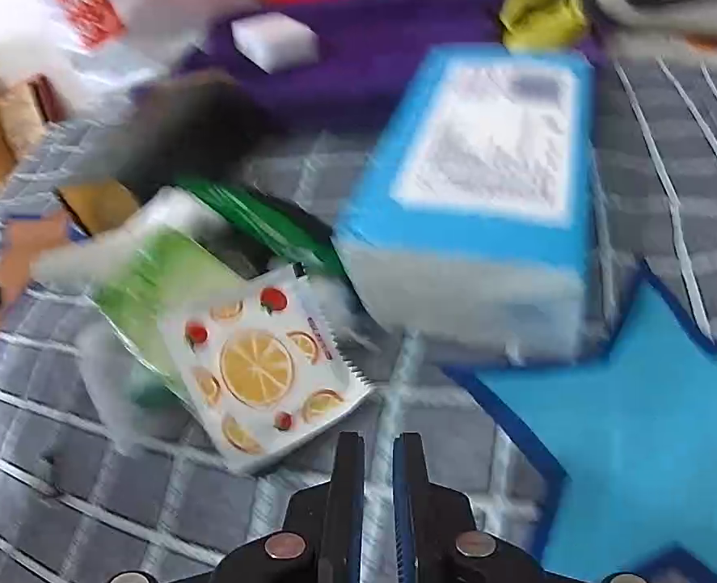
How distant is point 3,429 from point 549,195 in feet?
1.01

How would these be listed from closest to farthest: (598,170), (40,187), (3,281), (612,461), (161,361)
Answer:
(612,461)
(161,361)
(598,170)
(3,281)
(40,187)

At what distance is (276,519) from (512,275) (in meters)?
0.12

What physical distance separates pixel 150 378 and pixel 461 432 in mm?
134

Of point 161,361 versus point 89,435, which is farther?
point 89,435

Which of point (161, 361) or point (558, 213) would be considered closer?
point (558, 213)

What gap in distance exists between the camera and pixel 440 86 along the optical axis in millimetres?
231

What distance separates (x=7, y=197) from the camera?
431 millimetres

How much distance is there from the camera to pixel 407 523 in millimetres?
85

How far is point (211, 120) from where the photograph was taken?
305 mm

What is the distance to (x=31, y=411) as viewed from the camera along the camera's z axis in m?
0.24

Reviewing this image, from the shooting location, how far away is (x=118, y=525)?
0.18 m

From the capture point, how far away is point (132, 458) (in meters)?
0.20

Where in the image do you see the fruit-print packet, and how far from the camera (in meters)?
[267,373], 0.187 meters

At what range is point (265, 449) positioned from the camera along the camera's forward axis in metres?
0.18

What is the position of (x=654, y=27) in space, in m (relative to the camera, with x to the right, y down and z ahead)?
(0.269, -0.250, 0.354)

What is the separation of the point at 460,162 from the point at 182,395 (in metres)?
0.14

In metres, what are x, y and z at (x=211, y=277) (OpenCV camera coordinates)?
(-0.061, -0.006, 0.201)
